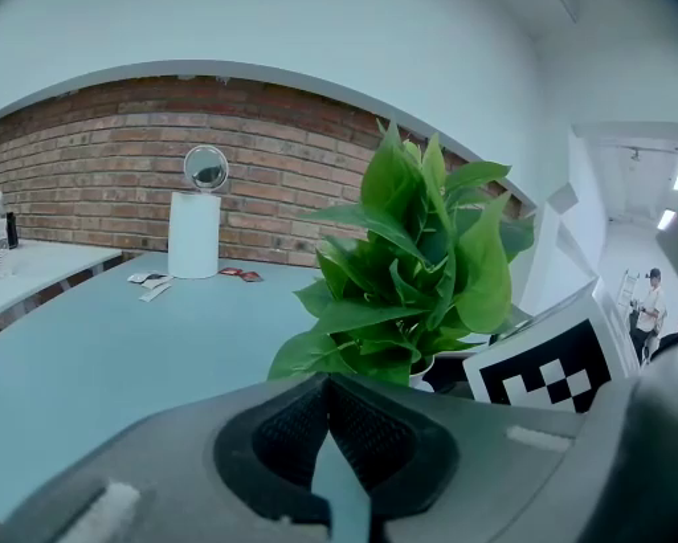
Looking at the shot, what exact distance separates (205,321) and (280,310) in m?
0.144

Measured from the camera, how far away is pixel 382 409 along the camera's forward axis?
70 mm

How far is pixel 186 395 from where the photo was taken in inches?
6.06

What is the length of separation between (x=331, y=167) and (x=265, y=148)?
251 millimetres

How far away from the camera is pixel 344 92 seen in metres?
0.554

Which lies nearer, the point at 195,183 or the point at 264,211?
the point at 195,183

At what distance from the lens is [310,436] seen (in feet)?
0.268

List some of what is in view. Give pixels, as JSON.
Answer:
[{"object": "plant", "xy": [421, 274]}]

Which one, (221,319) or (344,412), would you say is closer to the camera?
(344,412)

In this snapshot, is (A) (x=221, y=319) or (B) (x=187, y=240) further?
(B) (x=187, y=240)

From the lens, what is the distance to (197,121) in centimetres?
50.5

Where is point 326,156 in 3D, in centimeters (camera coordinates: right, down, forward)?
(-4.3, -43.1, 69.4)

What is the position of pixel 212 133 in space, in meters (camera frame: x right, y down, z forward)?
(-0.428, -0.487, 0.537)

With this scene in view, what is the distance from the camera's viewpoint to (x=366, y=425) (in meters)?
0.075

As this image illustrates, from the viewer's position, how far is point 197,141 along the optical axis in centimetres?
52.8

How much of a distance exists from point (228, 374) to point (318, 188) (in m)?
0.678

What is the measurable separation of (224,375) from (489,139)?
1.318 meters

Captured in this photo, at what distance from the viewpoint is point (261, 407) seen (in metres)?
0.066
